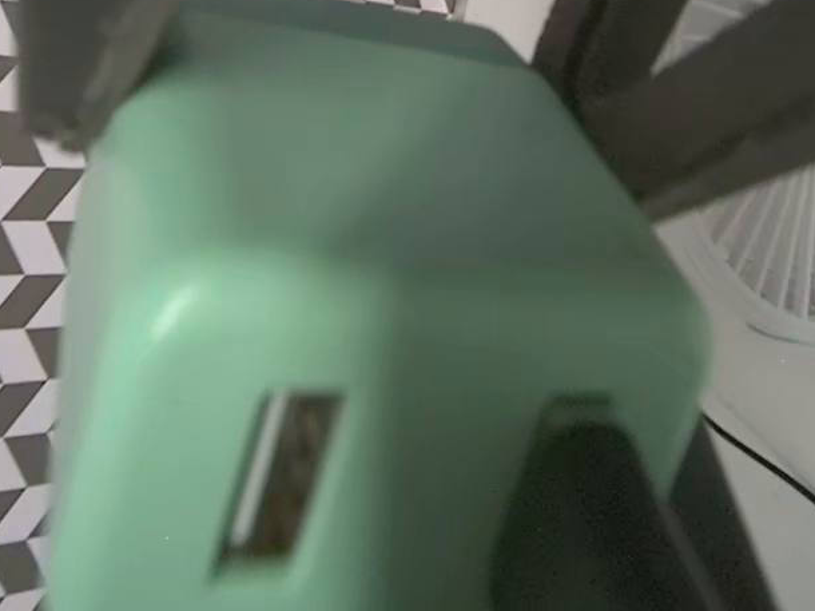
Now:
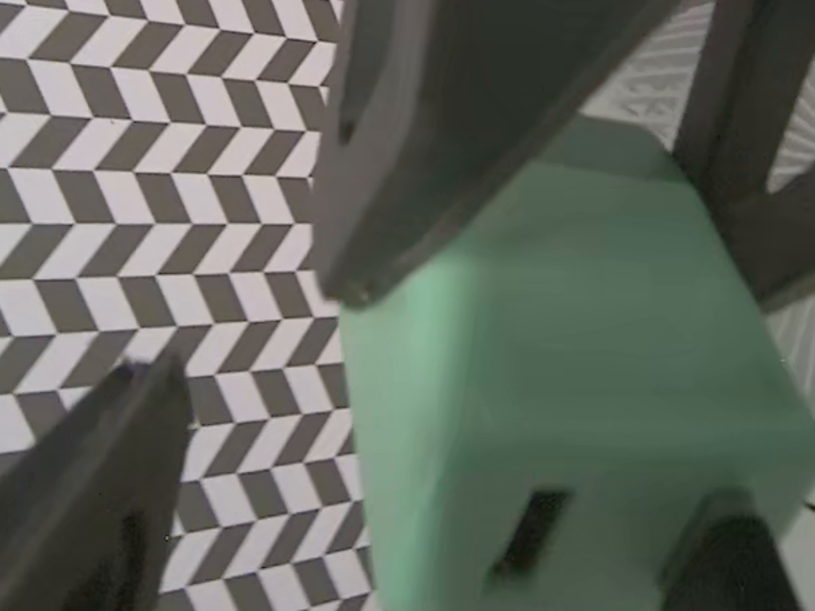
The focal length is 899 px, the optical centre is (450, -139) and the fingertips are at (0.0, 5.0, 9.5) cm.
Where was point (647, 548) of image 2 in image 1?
[471, 494]
